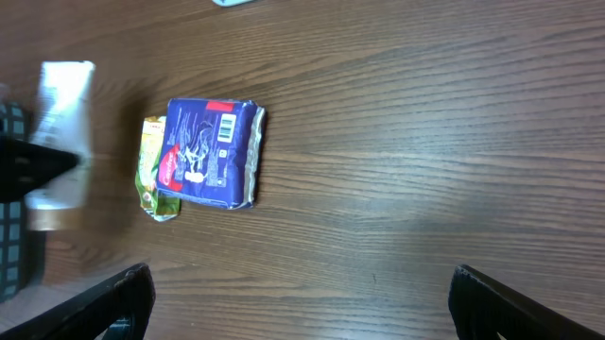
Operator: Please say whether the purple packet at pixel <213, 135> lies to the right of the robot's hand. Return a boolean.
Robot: false
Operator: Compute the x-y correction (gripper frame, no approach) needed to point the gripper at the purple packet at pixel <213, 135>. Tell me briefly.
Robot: Go 105 millimeters to the left and 44 millimeters down.
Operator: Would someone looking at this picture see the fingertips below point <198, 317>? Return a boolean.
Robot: False.
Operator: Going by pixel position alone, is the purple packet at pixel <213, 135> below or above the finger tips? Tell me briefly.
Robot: The purple packet at pixel <213, 135> appears above the finger tips in the shot.
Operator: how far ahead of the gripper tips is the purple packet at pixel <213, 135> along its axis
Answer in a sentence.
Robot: Counting only the direction the gripper points, the purple packet at pixel <213, 135> is ahead of the jaw tips by 276 millimeters.
